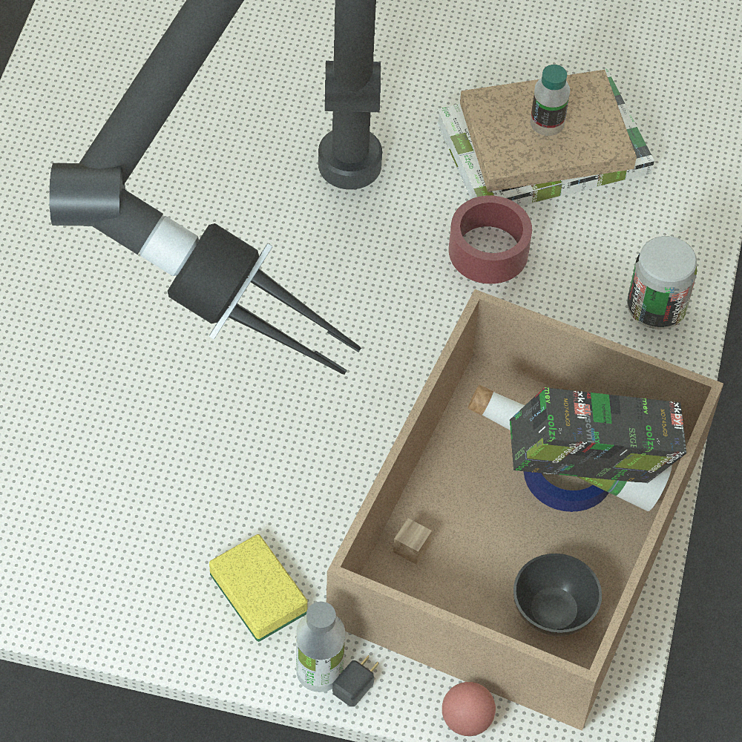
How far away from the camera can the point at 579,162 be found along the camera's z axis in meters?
2.630

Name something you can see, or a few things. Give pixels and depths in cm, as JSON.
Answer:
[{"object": "block", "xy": [412, 541], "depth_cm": 235.3}, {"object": "box", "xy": [596, 435], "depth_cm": 224.2}]

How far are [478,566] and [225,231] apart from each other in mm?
547

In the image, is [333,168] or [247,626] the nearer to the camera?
[247,626]

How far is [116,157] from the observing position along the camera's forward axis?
6.646 feet

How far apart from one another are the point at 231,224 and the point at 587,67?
1.726ft

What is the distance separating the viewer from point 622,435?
225.4 centimetres

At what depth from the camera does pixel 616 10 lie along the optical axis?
9.318ft

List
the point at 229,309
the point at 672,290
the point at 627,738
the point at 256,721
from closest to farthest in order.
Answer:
the point at 229,309 → the point at 627,738 → the point at 672,290 → the point at 256,721

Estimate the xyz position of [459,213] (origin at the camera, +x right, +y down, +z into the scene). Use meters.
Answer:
(0.107, -0.191, 2.586)

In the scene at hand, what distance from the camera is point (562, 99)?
260.0 centimetres

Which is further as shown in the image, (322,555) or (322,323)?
(322,555)

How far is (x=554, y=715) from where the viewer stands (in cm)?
227.1

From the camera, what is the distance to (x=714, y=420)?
10.562ft

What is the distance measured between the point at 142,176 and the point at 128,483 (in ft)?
1.451

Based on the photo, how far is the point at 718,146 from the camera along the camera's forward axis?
8.915 ft

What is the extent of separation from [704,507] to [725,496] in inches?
1.51

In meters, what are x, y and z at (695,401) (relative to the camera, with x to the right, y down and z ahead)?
(0.365, 0.035, 2.407)
